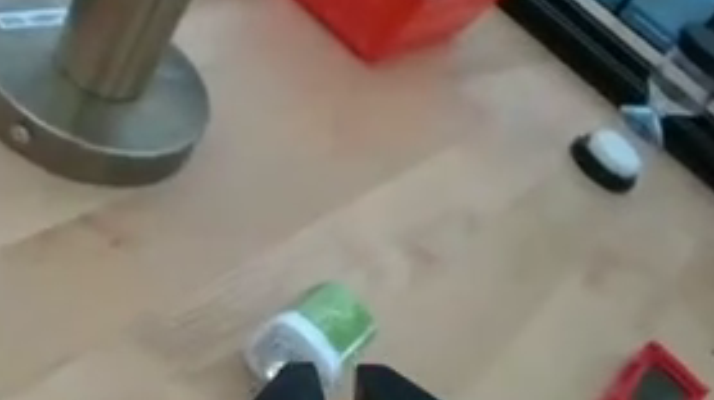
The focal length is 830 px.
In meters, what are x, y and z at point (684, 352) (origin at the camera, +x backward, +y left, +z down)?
(-0.445, -0.167, 0.079)

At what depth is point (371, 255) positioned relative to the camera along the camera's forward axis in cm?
36.4

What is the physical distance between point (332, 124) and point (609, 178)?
20.1 cm

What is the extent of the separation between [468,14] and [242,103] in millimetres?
206

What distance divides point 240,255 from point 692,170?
420 millimetres

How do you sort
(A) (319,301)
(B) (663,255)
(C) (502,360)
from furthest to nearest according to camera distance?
(B) (663,255)
(C) (502,360)
(A) (319,301)

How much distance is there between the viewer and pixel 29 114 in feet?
0.941

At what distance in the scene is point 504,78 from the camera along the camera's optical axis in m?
0.576

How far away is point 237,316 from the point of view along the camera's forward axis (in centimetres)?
29.7

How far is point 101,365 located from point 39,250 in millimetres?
48

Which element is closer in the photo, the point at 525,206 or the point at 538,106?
the point at 525,206

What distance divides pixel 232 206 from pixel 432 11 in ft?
0.655

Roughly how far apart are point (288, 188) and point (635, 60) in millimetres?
412

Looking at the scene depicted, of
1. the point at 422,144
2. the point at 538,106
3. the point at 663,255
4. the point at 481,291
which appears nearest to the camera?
the point at 481,291

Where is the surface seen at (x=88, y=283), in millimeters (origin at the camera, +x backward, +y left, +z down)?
(-272, 91, 28)

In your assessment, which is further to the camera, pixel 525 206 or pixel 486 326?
pixel 525 206

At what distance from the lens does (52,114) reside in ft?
0.960

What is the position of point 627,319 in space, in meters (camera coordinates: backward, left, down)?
(-0.440, -0.137, 0.062)

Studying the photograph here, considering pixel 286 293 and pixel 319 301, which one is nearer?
pixel 319 301

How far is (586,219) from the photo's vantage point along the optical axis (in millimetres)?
493

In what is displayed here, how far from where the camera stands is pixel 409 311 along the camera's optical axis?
0.351 meters

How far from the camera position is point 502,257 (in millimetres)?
417

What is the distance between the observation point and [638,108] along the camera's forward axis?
0.533m
